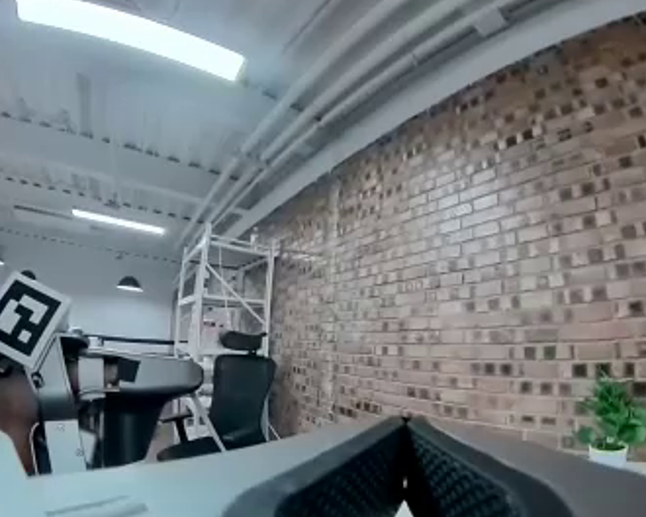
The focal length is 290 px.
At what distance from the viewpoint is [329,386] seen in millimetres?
1718

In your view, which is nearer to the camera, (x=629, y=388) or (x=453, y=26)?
(x=629, y=388)

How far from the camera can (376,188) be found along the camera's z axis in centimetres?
167.8

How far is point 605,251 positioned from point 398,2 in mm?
1301

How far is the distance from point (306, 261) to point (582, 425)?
1921 mm

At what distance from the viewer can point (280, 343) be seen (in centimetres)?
234.9

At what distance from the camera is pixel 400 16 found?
139.4 centimetres

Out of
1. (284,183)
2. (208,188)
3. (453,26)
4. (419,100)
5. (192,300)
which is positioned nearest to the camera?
(453,26)

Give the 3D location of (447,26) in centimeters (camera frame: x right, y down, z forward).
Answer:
(53.1, -115.9, 116.8)

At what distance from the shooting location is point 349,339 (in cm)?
163.3

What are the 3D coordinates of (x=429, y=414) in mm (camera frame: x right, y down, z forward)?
(422, 661, 1090)

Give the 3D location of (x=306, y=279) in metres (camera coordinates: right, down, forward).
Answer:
(-0.122, 0.147, 2.177)

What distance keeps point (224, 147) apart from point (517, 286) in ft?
10.008

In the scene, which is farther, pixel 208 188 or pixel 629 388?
pixel 208 188

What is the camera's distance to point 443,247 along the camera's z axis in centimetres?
120.0

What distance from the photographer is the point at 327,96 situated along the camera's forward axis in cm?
168.3

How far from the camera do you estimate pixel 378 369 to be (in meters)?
1.395

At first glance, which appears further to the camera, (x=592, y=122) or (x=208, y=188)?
(x=208, y=188)

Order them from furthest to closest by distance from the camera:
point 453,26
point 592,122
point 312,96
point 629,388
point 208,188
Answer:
point 208,188 > point 312,96 > point 453,26 > point 592,122 > point 629,388

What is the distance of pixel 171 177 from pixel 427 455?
3.983 meters

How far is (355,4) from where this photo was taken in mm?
1447

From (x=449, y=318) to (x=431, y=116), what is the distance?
1.053 m

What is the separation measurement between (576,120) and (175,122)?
3.094 m
